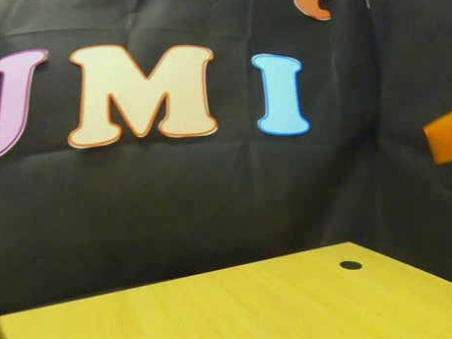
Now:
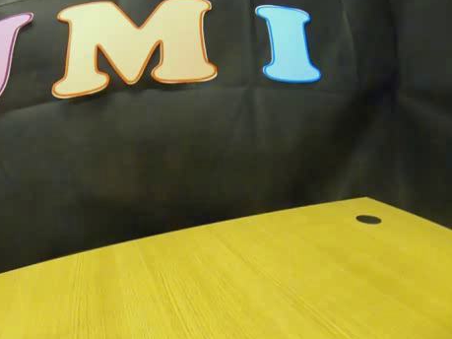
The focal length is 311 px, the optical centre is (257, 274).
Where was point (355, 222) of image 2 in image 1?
[338, 268]
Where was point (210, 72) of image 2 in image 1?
[211, 126]
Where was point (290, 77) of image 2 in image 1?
[281, 130]
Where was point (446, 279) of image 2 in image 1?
[418, 316]
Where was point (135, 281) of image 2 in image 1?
[155, 324]
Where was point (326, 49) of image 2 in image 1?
[315, 99]
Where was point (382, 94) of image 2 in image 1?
[365, 143]
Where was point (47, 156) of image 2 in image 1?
[63, 203]
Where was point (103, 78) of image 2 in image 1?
[116, 130]
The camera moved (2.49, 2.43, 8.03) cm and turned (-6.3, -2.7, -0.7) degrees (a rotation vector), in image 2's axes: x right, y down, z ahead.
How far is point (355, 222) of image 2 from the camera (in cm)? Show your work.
Same point in image 1: (338, 268)
Lens distortion: too large to triangulate
Depth by eye ≈ 56.3 cm
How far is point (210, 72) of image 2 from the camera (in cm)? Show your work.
Same point in image 1: (211, 126)
Lens distortion: too large to triangulate
Depth by eye ≈ 49.6 cm
